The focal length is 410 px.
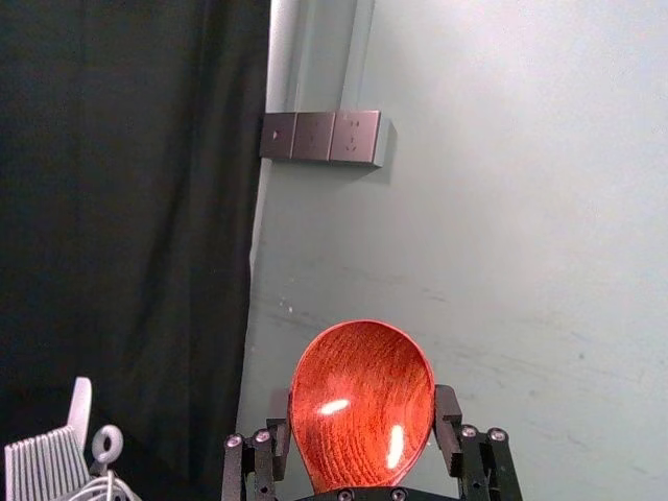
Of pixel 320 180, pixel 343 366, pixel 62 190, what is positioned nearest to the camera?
pixel 343 366

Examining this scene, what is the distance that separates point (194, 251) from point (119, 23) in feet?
1.312

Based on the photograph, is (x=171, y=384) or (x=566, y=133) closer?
(x=566, y=133)

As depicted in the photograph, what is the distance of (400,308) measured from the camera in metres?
0.694

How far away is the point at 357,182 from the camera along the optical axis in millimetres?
738

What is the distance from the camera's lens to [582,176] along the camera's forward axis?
543mm

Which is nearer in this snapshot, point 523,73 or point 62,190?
point 523,73

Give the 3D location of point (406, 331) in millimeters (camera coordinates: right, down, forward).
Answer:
(122, 134, 687)

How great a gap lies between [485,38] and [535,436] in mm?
583

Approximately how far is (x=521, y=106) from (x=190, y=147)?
1.854ft

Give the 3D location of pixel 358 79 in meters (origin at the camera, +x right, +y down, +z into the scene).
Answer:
(0.045, -0.304, 0.724)

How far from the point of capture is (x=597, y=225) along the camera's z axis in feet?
1.757

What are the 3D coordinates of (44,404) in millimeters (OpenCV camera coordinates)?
(-465, 247, 656)

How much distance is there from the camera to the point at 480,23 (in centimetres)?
60.9

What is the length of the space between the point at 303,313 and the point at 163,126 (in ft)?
1.398

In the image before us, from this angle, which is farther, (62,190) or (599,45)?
(62,190)

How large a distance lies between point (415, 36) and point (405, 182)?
0.778ft

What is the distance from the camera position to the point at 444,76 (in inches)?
25.28

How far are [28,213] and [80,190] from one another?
8.0 cm

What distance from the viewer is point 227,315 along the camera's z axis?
850mm

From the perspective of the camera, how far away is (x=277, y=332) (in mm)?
847

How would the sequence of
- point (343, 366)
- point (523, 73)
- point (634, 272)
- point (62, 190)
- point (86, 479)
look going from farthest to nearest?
point (62, 190) → point (523, 73) → point (634, 272) → point (86, 479) → point (343, 366)

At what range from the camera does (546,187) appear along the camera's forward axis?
0.568m
